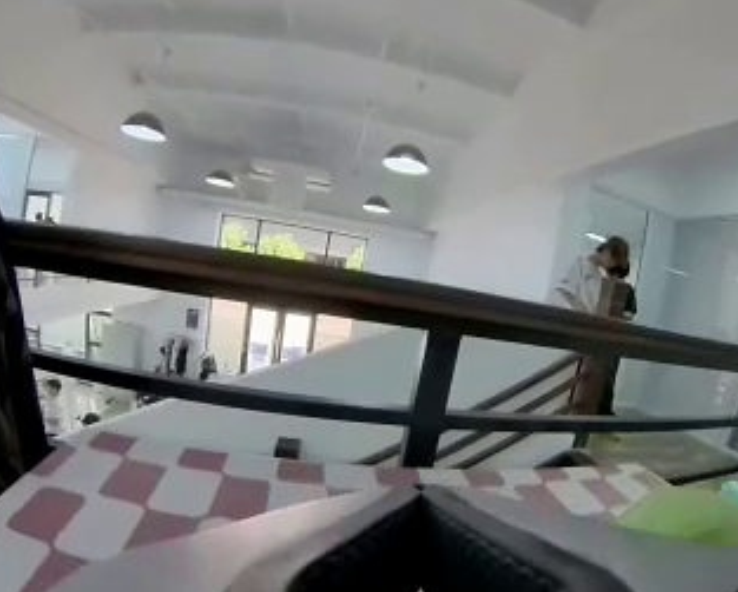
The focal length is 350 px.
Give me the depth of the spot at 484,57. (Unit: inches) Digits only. 133.6
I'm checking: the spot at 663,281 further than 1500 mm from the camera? yes
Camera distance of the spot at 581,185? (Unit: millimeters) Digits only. 2938
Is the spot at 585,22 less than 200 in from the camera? yes
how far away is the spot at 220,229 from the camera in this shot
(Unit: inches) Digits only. 255.8
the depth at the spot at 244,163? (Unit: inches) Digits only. 248.3
